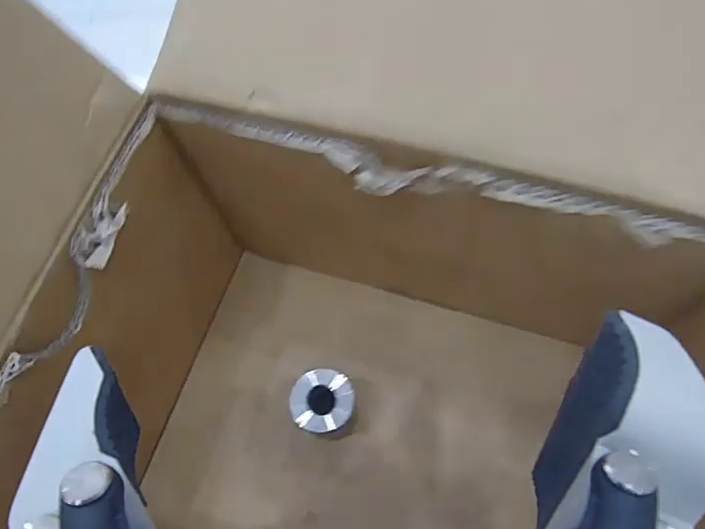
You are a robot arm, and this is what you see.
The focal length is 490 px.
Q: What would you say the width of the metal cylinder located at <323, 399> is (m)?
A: Around 0.039 m, I'd say.
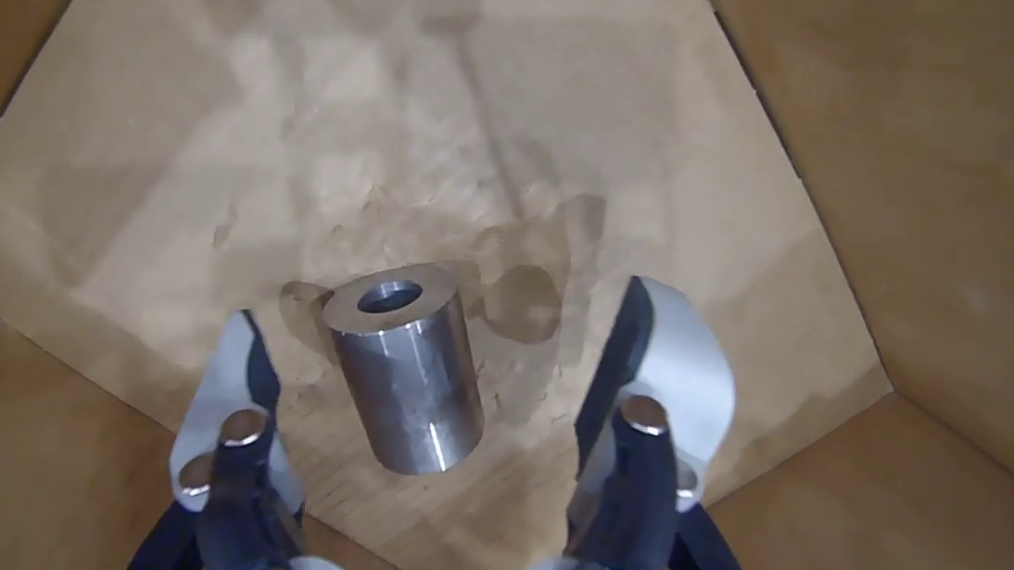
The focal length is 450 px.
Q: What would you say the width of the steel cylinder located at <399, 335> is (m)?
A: Around 0.035 m, I'd say.
